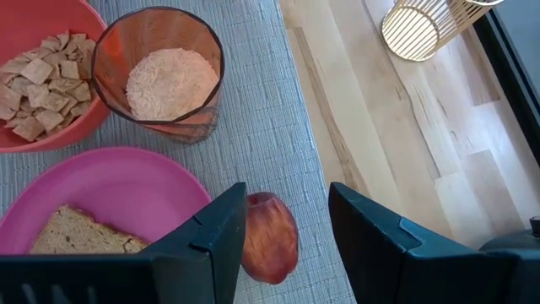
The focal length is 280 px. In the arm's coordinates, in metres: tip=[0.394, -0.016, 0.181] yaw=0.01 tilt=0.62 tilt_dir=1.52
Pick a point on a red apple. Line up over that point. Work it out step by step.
Red apple: at (270, 236)
Spot straight below the gripper: (274, 215)
Gap right in the picture ≈ -0.003 m
Gap up in the picture ≈ -0.018 m
Picture right, in the arm's axes = (cos(yaw), sin(yaw)) = (cos(0.01), sin(0.01)) = (1.000, 0.010)
Picture up, in the arm's axes = (-sin(yaw), cos(yaw)) = (-0.010, 1.000)
Move = gap right · picture right + gap up · picture up = -0.003 · (1.000, 0.010) + (-0.018) · (-0.010, 1.000) = (-0.003, -0.018) m
Goal = tip + move = (0.394, -0.016) + (-0.003, -0.018) = (0.391, -0.034) m
Distance to move = √((-0.003)² + (-0.018)²) = 0.018 m
Lined up before moving (within 0.02 m)? 0.018 < 0.02, so yes
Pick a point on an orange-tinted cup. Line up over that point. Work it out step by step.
Orange-tinted cup: at (158, 72)
Spot straight below the gripper: (274, 215)
Gap right in the picture ≈ -0.096 m
Gap up in the picture ≈ 0.111 m
Picture right, in the arm's axes = (cos(yaw), sin(yaw)) = (cos(0.01), sin(0.01)) = (1.000, 0.010)
Picture up, in the arm's axes = (-sin(yaw), cos(yaw)) = (-0.010, 1.000)
Move = gap right · picture right + gap up · picture up = -0.096 · (1.000, 0.010) + 0.111 · (-0.010, 1.000) = (-0.097, 0.110) m
Goal = tip + move = (0.394, -0.016) + (-0.097, 0.110) = (0.297, 0.094) m
Distance to move = √((-0.097)² + 0.110²) = 0.147 m
Lined up before moving (within 0.02 m)? 0.147 ≥ 0.02, so no
